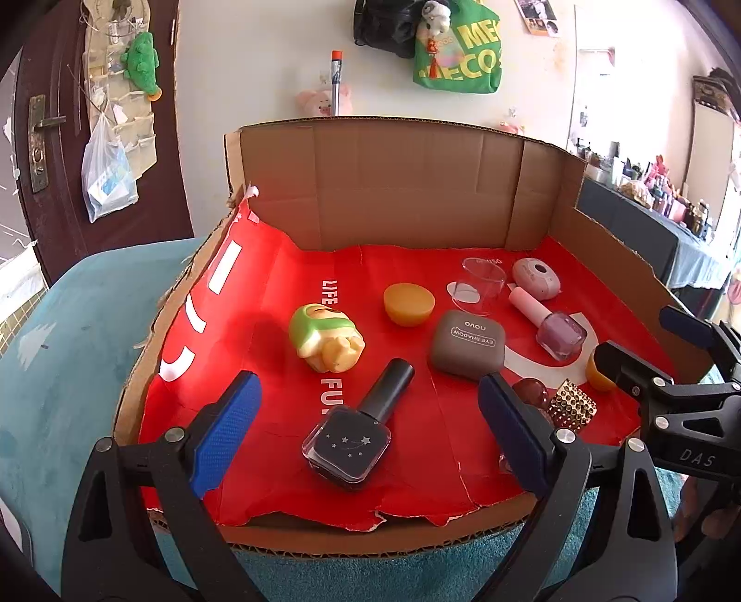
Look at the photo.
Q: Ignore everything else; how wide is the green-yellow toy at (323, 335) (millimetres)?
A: 46 millimetres
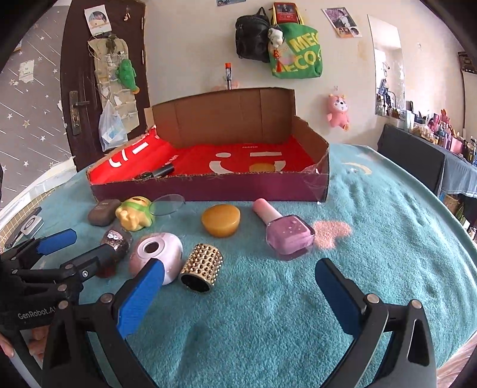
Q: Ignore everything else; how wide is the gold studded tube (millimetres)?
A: 24 millimetres
